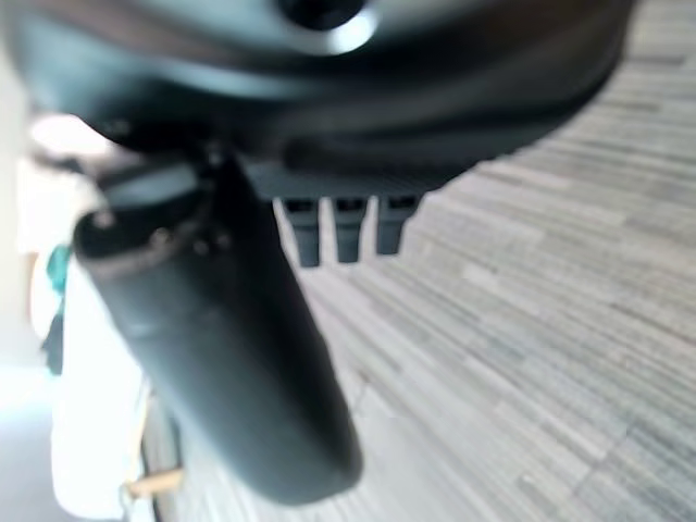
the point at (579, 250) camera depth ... 55.2 centimetres.
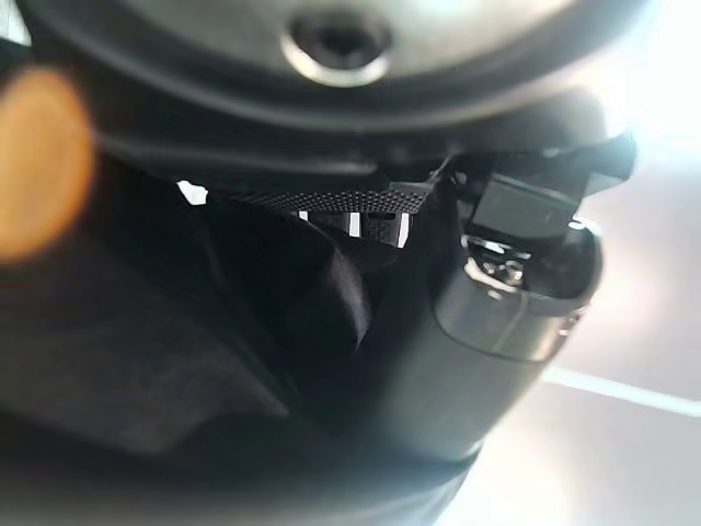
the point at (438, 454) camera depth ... 8.7 centimetres.
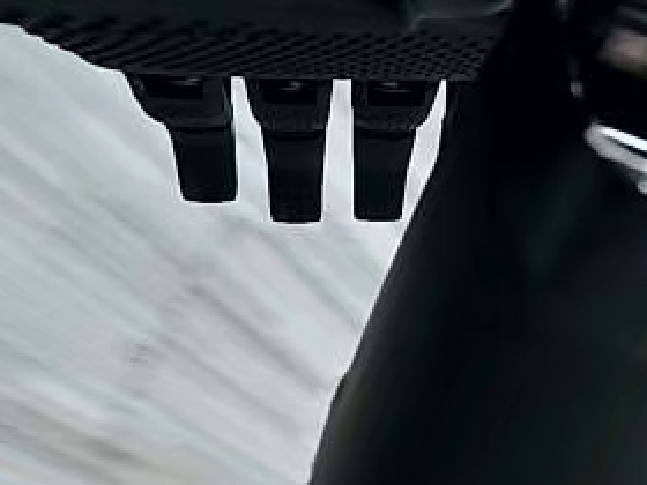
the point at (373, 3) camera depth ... 6.0 centimetres.
